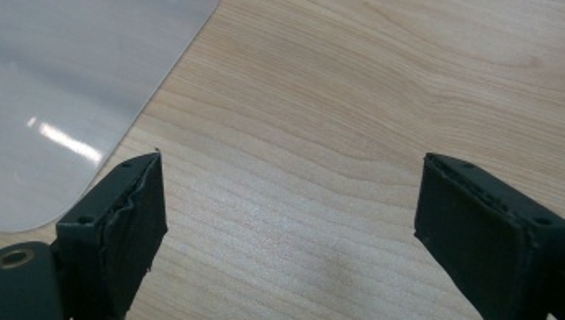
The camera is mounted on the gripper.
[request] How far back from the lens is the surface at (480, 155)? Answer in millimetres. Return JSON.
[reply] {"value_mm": 172}
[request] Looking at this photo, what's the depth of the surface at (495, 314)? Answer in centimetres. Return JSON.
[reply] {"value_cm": 7.5}
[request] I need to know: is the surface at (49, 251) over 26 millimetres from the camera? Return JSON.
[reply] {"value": true}
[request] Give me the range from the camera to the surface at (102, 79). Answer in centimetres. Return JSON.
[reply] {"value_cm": 17.0}
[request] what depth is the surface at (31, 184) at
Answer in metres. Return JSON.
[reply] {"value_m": 0.145}
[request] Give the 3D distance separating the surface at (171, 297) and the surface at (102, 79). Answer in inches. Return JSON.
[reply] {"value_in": 4.3}
